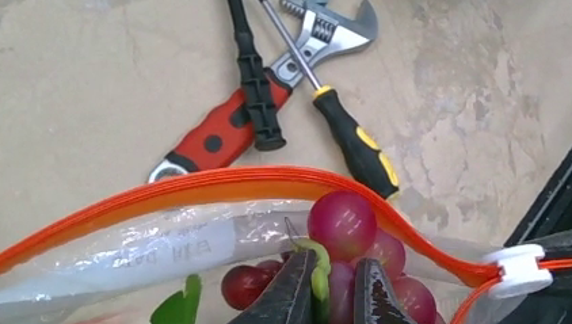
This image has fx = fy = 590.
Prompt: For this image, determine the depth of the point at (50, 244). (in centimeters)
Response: Maybe 15.3 centimeters.

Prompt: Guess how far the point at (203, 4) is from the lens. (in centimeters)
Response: The depth is 47.6 centimeters.

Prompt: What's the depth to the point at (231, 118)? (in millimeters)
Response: I'd say 431 millimeters.

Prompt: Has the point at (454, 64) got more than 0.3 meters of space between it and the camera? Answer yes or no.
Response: Yes

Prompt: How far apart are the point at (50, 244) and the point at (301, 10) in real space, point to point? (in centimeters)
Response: Approximately 37.5 centimeters.

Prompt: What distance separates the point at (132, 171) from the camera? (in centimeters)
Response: I'd say 41.2 centimeters.

